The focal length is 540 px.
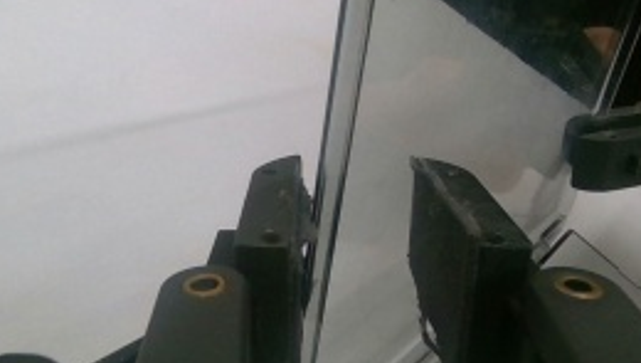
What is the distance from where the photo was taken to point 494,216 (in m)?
0.084

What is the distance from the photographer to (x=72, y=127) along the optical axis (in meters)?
0.224

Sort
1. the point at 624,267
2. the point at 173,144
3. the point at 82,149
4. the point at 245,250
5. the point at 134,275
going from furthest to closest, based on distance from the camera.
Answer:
the point at 624,267 > the point at 173,144 > the point at 82,149 > the point at 134,275 > the point at 245,250

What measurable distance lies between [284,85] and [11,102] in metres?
0.150

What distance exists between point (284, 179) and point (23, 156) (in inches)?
5.83

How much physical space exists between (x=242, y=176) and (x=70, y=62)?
10.1cm

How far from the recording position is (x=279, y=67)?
1.090 feet

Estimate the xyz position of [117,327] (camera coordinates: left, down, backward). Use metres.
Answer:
(0.065, 0.046, -0.167)

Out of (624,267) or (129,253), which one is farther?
(624,267)

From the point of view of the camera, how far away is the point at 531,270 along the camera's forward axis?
0.077 m

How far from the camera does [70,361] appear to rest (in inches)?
6.00

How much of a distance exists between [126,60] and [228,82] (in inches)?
2.13

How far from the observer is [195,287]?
7.1 cm

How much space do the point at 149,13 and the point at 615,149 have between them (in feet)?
0.843

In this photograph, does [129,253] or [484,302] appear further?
[129,253]

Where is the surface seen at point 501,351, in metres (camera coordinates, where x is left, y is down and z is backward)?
(-0.027, 0.026, -0.080)

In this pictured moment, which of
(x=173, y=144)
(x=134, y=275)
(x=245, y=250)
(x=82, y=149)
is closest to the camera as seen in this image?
(x=245, y=250)

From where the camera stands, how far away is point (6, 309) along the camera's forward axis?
0.512ft

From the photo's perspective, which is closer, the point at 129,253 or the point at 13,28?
the point at 129,253

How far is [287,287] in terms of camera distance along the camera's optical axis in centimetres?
7.9

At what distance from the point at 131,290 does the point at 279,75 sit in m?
0.182

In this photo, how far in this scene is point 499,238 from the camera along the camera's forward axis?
7.8cm

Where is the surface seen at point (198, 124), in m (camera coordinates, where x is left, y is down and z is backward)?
(0.060, -0.027, -0.260)
